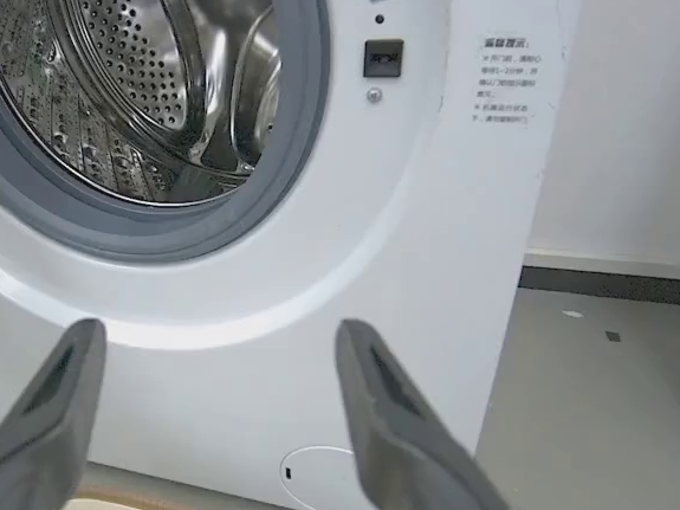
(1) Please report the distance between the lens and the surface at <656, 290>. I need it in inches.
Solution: 38.6 inches
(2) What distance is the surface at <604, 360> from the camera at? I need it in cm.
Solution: 87.8 centimeters
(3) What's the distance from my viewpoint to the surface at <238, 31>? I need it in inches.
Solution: 29.4 inches
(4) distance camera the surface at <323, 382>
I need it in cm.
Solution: 49.4 centimeters
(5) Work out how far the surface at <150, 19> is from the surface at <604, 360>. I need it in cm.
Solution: 76.3 centimeters
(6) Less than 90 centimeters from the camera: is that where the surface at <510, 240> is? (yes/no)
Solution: yes
